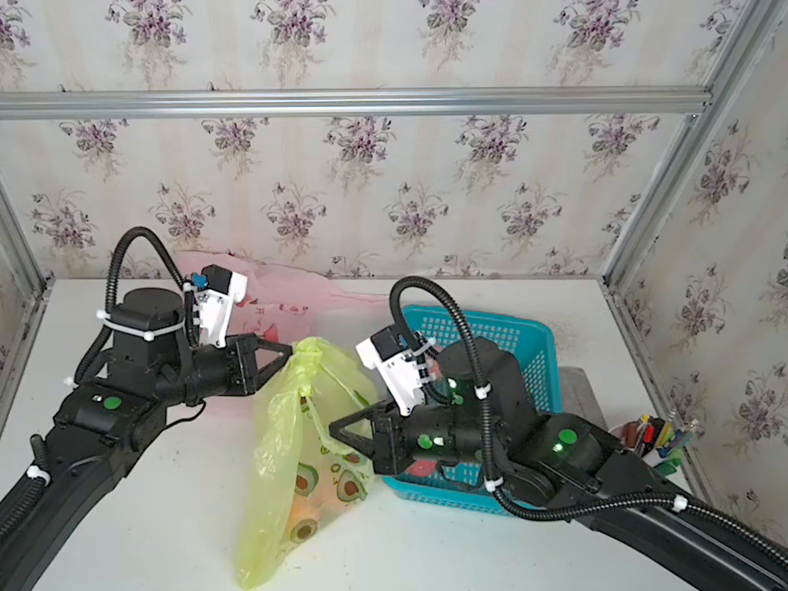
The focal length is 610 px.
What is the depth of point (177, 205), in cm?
113.5
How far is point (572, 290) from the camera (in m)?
1.24
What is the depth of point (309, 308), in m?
1.16
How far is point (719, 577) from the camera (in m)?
0.45
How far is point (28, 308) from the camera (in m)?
1.23
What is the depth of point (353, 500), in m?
0.87
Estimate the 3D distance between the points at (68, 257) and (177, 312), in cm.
72.2
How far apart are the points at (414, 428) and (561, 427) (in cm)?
13.9
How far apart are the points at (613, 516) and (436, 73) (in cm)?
73.3
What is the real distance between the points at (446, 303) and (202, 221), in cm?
74.9
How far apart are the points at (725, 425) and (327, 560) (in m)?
0.68
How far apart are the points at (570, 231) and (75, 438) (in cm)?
101.5
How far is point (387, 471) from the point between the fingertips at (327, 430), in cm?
10.7
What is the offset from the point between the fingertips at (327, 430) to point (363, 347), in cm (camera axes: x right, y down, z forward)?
3.6, -9.5, -5.3
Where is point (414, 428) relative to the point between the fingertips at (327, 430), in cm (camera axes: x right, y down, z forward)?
8.5, -1.4, -8.1
